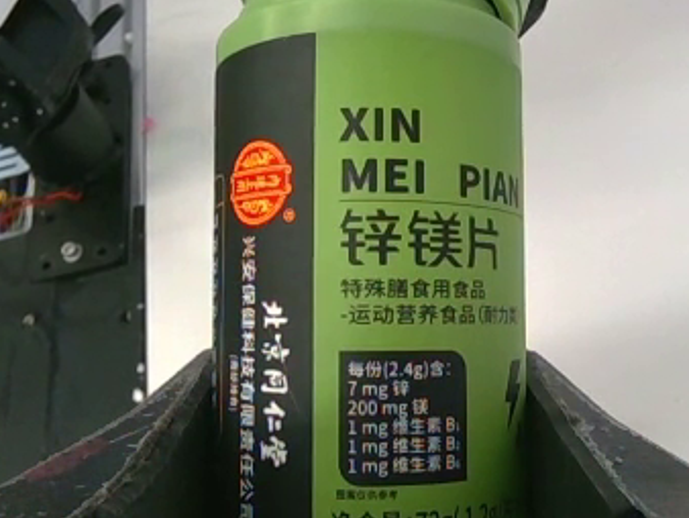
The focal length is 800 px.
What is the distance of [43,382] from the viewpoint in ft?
1.68

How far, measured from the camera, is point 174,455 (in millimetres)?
103

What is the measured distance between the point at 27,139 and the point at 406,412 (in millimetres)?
478

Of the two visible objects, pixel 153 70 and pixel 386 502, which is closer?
pixel 386 502

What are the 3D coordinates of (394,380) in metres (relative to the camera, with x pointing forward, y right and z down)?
(0.105, 0.007, 0.016)

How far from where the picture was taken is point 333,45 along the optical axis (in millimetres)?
108

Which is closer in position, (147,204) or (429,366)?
(429,366)

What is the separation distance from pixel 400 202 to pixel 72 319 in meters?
0.47

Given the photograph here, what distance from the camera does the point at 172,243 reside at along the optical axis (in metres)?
0.55

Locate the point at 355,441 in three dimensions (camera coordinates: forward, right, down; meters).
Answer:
(0.104, 0.002, 0.024)

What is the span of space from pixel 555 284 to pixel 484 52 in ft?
1.21

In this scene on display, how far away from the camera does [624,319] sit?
443 millimetres

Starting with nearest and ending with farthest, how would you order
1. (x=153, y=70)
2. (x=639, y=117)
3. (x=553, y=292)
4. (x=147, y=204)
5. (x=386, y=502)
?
(x=386, y=502), (x=553, y=292), (x=639, y=117), (x=147, y=204), (x=153, y=70)

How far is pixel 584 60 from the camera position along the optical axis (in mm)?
546

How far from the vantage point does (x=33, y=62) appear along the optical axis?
48.3cm

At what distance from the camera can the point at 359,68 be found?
107mm

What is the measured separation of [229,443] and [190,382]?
0.047 feet

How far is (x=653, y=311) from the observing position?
1.445 feet

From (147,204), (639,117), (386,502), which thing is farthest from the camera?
(147,204)

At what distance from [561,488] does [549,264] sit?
1.250 feet

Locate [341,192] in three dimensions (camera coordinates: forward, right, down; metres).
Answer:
(0.107, 0.000, -0.009)

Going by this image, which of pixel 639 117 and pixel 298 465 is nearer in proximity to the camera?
pixel 298 465
